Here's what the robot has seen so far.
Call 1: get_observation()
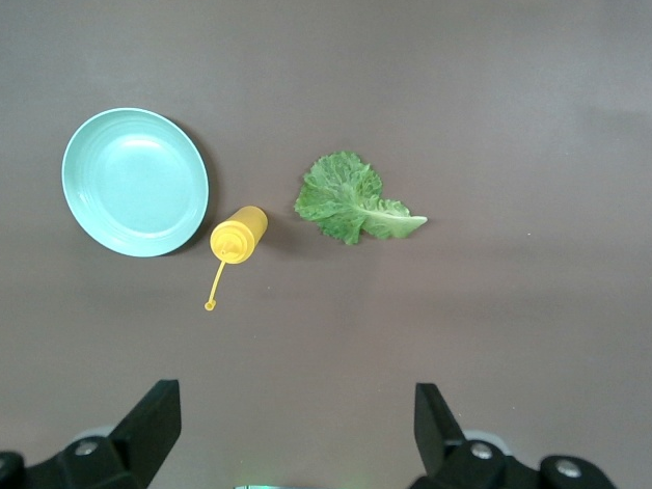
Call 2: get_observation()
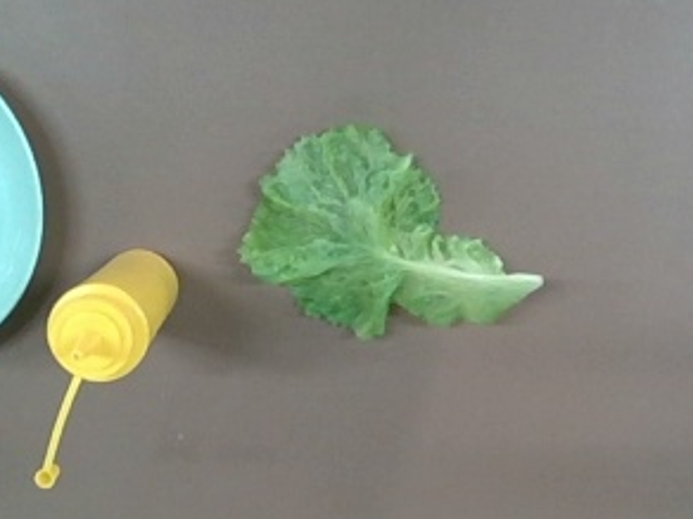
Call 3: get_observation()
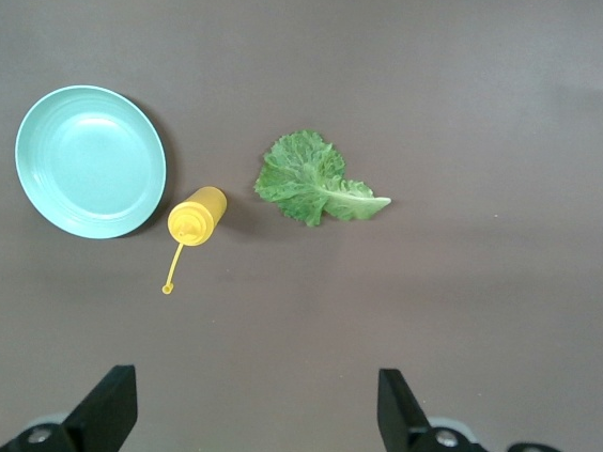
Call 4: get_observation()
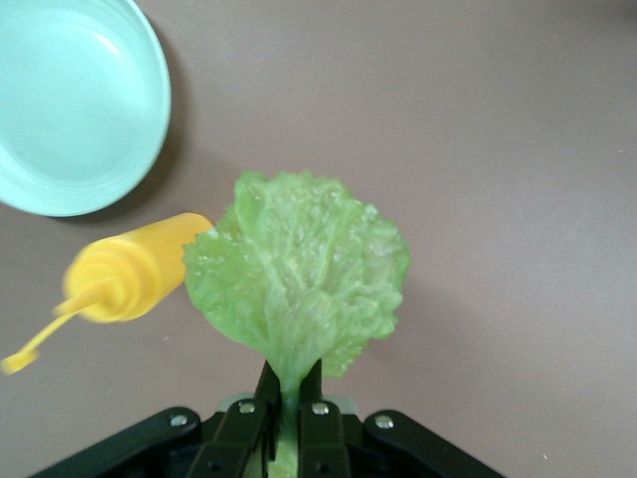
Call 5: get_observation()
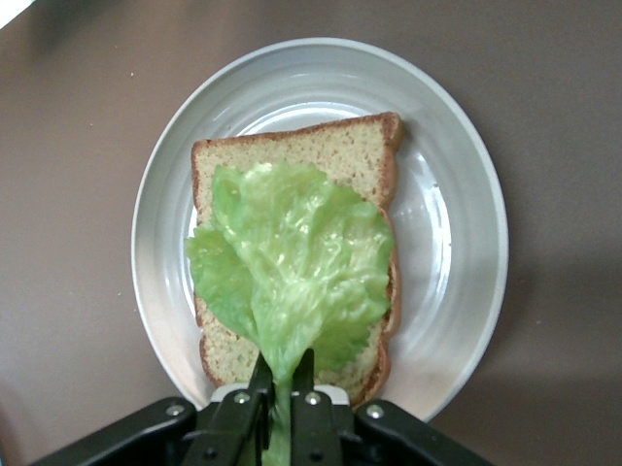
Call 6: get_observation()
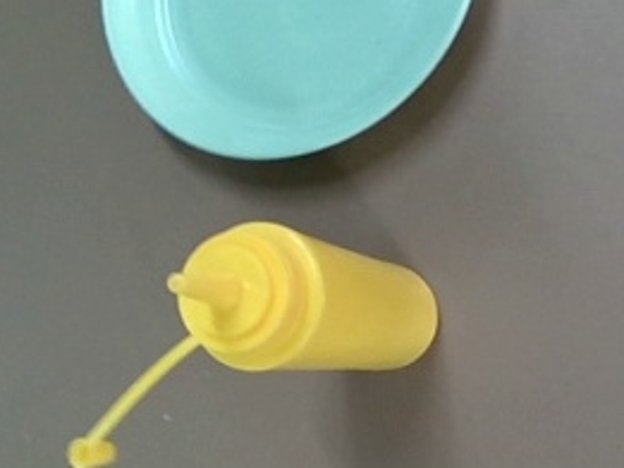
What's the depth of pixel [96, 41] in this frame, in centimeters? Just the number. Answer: 51.5
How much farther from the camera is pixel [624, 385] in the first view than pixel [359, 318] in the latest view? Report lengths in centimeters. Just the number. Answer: 28.6
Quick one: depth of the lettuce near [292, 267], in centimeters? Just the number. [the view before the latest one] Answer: 14.6
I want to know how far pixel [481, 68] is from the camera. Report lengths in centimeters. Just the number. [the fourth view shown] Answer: 31.3
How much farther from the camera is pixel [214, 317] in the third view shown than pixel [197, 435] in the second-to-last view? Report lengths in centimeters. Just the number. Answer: 51.2
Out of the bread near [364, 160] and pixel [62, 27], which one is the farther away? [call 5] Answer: pixel [62, 27]
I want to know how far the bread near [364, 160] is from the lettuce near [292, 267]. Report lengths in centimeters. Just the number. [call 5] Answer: 5.8
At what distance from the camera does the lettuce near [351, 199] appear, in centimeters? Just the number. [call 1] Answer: 54.1
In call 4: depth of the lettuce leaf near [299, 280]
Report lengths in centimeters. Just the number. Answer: 14.4
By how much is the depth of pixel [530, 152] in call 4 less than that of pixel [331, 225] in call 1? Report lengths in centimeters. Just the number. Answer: 23.8
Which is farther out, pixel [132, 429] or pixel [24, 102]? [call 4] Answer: pixel [24, 102]
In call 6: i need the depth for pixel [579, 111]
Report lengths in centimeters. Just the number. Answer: 39.9
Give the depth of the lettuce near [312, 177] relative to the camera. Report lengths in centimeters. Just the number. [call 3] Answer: 54.1
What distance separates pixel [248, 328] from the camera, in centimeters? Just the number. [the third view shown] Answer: 61.2
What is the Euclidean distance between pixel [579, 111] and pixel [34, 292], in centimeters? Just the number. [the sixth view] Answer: 29.7
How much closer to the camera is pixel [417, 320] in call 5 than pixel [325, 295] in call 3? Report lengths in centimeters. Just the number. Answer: 43.3
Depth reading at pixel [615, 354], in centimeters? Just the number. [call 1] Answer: 60.8
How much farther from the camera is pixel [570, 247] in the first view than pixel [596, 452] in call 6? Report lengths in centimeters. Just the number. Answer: 19.4
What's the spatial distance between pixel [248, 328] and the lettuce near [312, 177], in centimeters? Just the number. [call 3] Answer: 24.5
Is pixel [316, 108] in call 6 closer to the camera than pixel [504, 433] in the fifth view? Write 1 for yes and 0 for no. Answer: 0
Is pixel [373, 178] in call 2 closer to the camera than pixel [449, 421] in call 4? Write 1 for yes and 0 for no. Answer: 0
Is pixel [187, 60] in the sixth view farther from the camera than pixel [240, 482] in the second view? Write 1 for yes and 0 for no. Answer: 0
